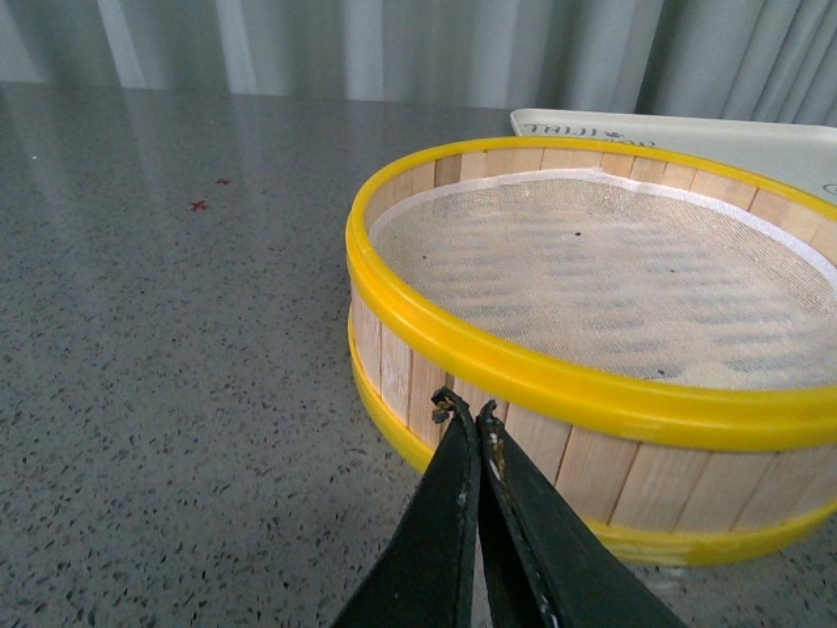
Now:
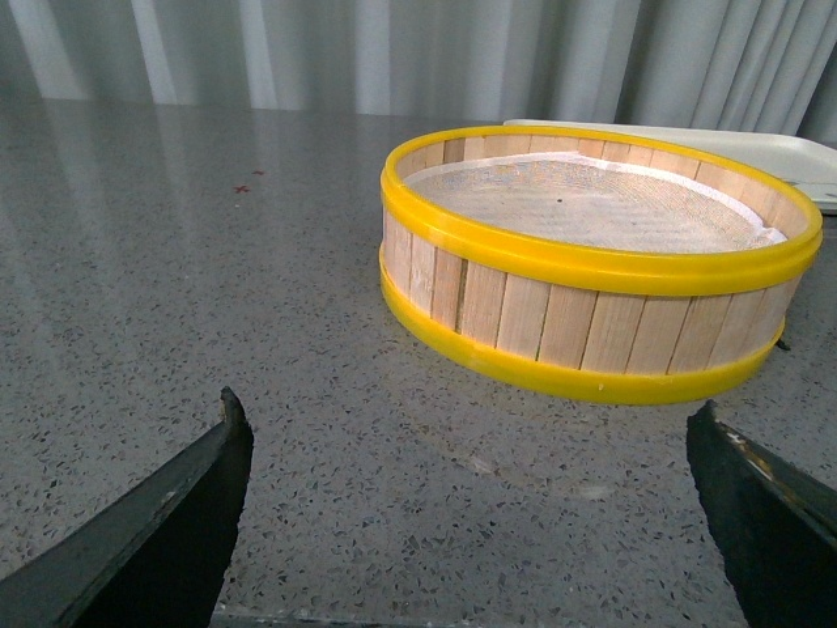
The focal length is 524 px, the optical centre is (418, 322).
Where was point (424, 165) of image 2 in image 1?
[409, 192]
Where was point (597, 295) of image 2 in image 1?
[639, 445]
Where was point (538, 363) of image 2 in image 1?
hidden
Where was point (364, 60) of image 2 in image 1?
[355, 40]
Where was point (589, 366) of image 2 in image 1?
[621, 523]
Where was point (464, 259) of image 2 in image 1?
[449, 373]
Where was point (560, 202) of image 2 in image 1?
[579, 236]
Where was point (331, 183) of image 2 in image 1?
[307, 196]
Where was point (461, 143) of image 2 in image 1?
[456, 160]
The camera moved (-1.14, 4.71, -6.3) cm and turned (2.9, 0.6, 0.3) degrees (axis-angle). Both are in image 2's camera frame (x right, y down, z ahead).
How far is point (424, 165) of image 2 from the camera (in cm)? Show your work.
Match in image 1: (409, 192)
Lens distortion: small
With the camera's turn undone = (409, 192) rotated by (-2.9, -0.6, -0.3) degrees = (403, 220)
Disparity in y = 220 - 165 = 55 px
Pixels from centre = 220 - 322 = -102 px
Depth = (focal length * move down - pixels from centre * move ahead) / disparity = (524 * 4.71 - (-102) * (-6.3)) / 55 = (2468.04 - 642.6) / 55 = 1825.44 / 55 = 33.2 cm
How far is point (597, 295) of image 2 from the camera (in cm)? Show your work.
Match in image 1: (639, 445)
Lens distortion: small
With the camera's turn undone = (639, 445) rotated by (-2.9, -0.6, -0.3) degrees = (636, 472)
Disparity in y = 472 - 295 = 177 px
Pixels from centre = 472 - 322 = 150 px
Depth = (focal length * move down - pixels from centre * move ahead) / disparity = (524 * 4.71 - 150 * (-6.3)) / 177 = (2468.04 - (-945)) / 177 = 3413.04 / 177 = 19.3 cm
